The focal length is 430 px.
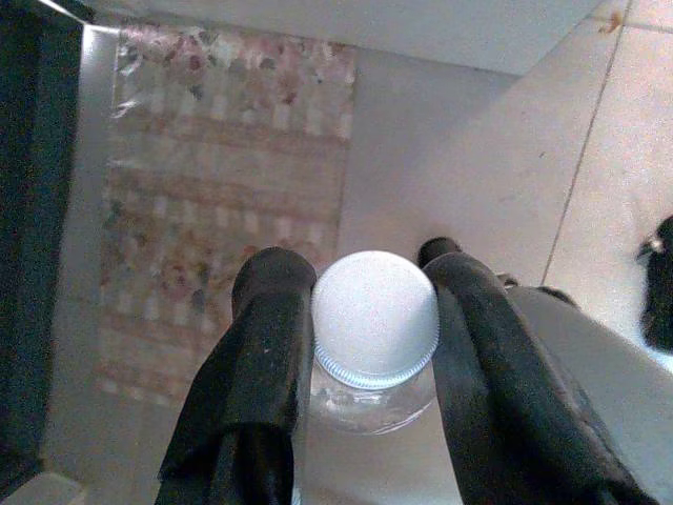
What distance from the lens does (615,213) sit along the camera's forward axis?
0.614 meters

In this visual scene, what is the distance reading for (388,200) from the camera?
645mm

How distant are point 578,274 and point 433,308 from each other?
637mm

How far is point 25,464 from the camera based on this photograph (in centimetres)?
77.3

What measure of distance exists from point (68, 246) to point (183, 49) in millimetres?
383

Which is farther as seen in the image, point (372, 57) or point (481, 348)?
point (372, 57)

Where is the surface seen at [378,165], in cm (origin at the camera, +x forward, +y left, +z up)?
(64.0, -5.6, 12.6)

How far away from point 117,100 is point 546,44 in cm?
62.2

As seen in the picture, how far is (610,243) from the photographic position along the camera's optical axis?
24.44 inches

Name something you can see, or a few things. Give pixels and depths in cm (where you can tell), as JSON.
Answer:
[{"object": "clear bottle", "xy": [372, 394]}, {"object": "patterned rug", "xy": [220, 200], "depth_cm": 68.1}]

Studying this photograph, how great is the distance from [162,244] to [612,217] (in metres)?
0.692

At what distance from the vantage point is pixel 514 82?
1.972ft

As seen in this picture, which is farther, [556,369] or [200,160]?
[200,160]

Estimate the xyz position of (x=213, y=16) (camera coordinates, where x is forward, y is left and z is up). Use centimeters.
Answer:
(61.3, 18.2, 33.6)

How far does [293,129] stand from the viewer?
0.650m

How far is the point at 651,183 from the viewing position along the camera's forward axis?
60.3cm

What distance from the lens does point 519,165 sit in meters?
0.617

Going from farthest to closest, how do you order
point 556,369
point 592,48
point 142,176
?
point 142,176 > point 592,48 > point 556,369
